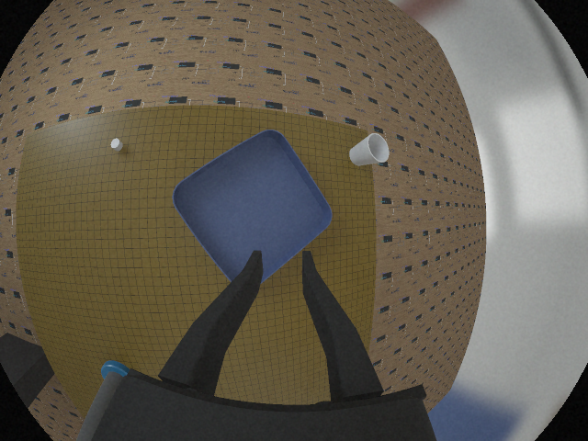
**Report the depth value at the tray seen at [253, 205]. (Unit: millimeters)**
368 millimeters.

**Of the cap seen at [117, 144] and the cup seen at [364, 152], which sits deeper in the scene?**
The cup.

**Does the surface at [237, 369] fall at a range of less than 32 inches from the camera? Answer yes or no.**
Yes.

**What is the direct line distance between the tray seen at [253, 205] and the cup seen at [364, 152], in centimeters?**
25.8 centimeters.

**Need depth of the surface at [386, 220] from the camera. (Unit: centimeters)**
146.8 centimeters.

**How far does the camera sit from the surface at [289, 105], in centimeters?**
117.5 centimeters.

